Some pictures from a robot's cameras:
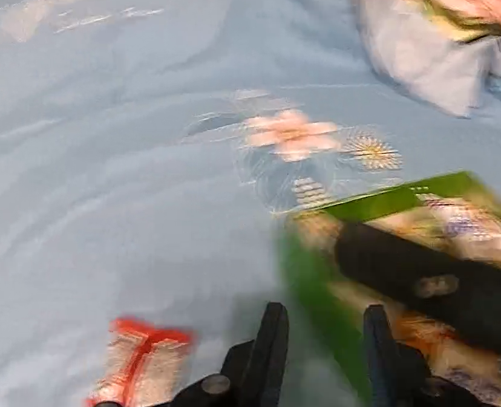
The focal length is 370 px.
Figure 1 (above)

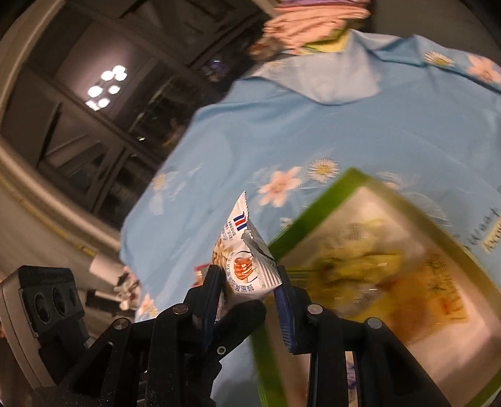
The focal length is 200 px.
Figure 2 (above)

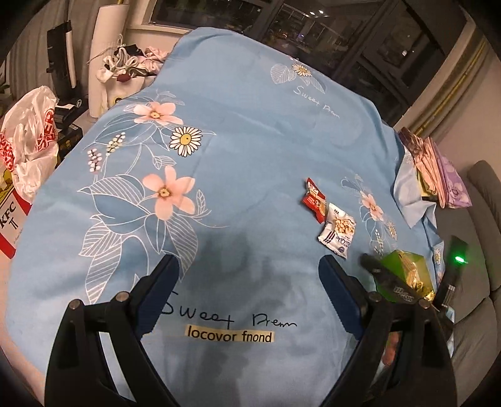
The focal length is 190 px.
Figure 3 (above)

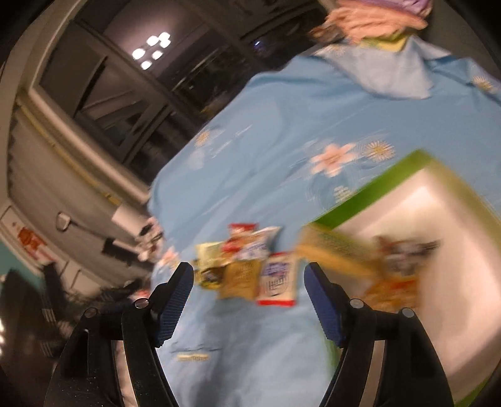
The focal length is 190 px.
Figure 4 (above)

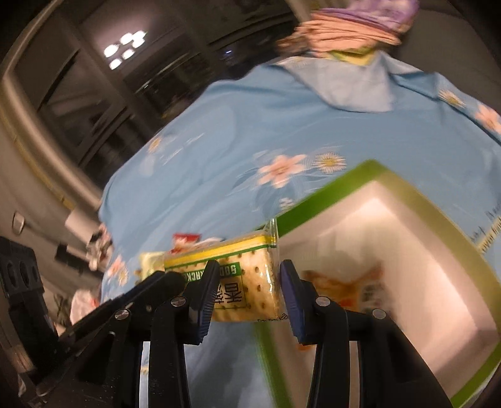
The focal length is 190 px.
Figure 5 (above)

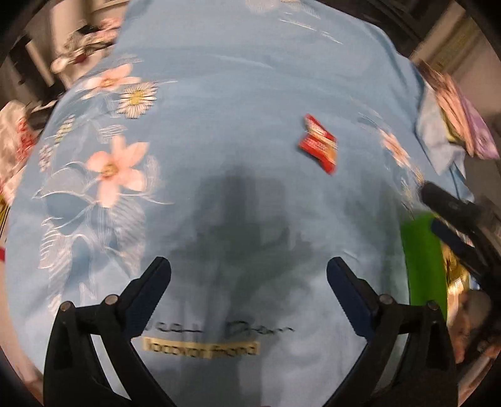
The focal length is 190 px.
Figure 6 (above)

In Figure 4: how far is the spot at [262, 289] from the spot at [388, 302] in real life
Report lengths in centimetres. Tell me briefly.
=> Looks like 19.5 cm.
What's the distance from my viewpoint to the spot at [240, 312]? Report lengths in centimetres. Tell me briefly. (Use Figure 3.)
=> It's 19.6 cm away.
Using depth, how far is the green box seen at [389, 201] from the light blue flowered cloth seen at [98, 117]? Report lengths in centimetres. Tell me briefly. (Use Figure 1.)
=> About 38.3 cm apart.
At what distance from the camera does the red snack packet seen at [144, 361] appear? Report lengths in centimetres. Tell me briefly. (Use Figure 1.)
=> The depth is 23.9 cm.
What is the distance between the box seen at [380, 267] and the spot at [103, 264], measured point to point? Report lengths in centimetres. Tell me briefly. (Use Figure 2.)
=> Approximately 141.6 cm.
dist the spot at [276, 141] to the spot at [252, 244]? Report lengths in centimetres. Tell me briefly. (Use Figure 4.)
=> About 34.8 cm, straight-line.
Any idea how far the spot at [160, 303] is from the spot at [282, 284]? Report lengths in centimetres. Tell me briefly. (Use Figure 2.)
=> It comes to 55.9 cm.
